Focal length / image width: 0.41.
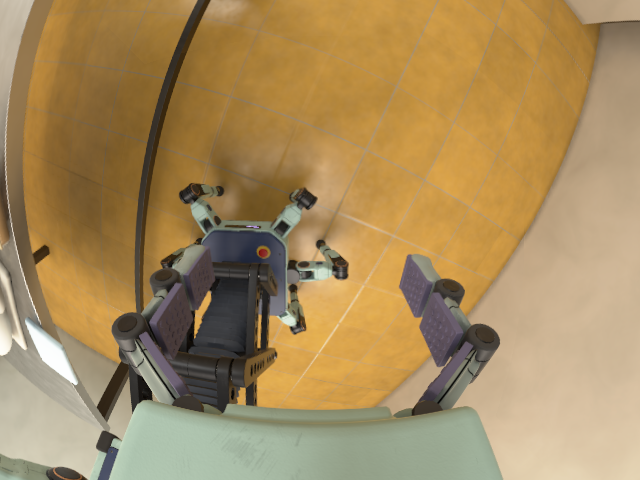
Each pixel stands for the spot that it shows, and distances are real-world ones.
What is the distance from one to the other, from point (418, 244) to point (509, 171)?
0.630 metres

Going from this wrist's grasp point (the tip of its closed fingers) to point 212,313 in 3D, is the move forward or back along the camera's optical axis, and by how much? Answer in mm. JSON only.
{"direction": "forward", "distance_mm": 536}

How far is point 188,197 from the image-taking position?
31.78 inches

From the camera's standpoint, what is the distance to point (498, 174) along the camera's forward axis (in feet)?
3.466

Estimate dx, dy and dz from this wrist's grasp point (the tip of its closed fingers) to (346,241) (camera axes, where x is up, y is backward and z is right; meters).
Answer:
(0.008, -1.061, 0.129)

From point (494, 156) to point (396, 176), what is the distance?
1.748 ft

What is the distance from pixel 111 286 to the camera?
130.3 cm

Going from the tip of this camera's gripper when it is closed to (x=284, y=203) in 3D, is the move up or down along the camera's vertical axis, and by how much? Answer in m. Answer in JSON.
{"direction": "up", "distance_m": 0.173}

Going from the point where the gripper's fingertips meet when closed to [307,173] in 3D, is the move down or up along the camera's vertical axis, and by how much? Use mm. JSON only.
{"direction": "up", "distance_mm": 290}

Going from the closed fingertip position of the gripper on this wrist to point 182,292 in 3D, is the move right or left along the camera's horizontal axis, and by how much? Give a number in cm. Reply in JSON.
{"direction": "left", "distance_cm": 5.3}

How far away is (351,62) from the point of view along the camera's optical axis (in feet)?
2.783

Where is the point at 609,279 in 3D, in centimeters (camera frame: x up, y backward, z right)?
(-17.4, -61.6, 127.3)

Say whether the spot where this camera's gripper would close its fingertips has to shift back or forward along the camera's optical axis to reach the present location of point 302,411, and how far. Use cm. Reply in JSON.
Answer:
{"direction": "back", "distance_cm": 9.0}

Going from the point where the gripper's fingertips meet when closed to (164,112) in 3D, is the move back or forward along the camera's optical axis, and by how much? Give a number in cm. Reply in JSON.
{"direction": "forward", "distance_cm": 59.0}

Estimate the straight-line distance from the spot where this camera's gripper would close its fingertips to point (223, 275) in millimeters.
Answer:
565

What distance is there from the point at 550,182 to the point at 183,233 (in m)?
2.036

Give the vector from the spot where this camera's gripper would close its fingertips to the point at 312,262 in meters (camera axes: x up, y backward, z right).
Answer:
(-0.071, -0.846, -0.022)

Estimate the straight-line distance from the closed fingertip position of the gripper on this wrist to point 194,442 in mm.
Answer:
109

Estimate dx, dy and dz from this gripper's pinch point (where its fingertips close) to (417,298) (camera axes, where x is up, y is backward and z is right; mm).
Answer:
(-14, 20, 54)

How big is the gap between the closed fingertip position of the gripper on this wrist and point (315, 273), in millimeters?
831
